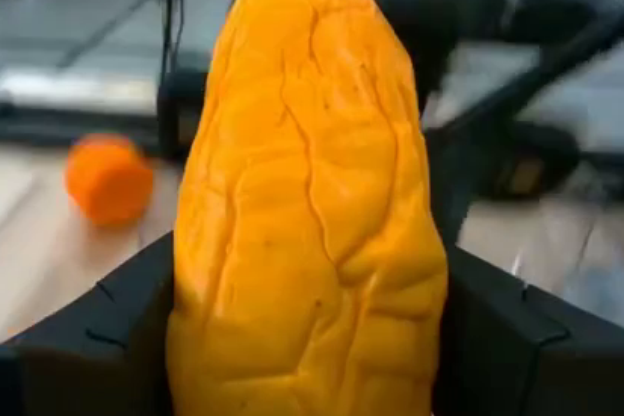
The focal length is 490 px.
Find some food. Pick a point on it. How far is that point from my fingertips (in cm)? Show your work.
Where the fingertips would meet: at (298, 241), depth ≈ 11.0 cm
Food: at (312, 262), depth ≈ 7.0 cm
Forward = object depth - fingertip depth = 7.0 - 11.0 = -4.0 cm
Right of the fingertips ≈ -0.2 cm
Down from the fingertips ≈ -0.4 cm
Total distance = √(forward² + right² + down²) = √((-4.0)² + (-0.2)² + (-0.4)²) = 4.0 cm
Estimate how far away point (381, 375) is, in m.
0.068
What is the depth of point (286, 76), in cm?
8.3
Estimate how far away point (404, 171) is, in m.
0.076
